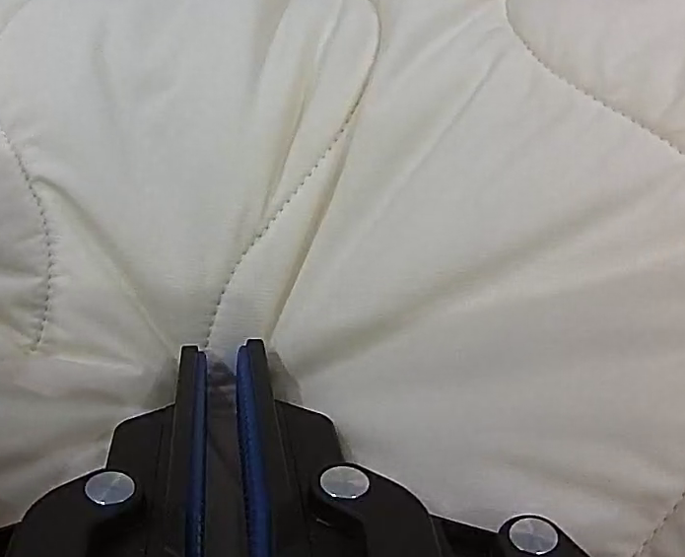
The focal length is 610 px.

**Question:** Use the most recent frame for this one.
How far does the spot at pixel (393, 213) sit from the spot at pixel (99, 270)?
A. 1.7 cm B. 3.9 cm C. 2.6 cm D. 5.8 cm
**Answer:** D.

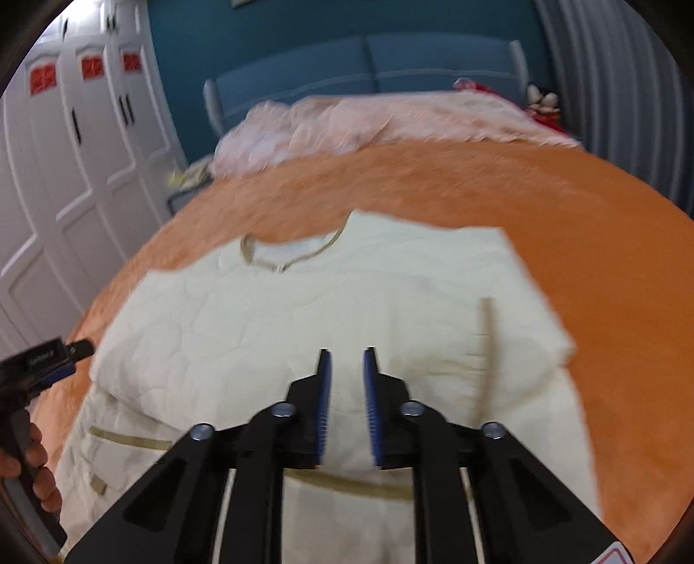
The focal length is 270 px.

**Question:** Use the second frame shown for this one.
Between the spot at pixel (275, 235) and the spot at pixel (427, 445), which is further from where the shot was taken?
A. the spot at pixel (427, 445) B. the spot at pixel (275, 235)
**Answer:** B.

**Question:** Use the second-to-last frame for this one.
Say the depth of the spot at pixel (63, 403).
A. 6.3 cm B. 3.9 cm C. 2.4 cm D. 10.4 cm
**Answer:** D.

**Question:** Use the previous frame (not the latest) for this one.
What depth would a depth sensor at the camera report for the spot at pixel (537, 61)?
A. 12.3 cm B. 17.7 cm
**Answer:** A.

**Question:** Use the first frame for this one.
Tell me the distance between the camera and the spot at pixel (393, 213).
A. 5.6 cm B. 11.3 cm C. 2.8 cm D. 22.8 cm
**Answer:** B.

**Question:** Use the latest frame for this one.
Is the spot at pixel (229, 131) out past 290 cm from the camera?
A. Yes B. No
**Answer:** B.

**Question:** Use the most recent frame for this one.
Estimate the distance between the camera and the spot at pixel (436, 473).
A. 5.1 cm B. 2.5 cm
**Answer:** A.

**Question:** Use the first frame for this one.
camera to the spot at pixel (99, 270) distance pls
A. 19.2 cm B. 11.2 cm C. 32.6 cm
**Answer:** B.

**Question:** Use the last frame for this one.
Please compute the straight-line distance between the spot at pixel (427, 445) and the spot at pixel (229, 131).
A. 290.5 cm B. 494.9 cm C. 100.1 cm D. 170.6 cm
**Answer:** D.

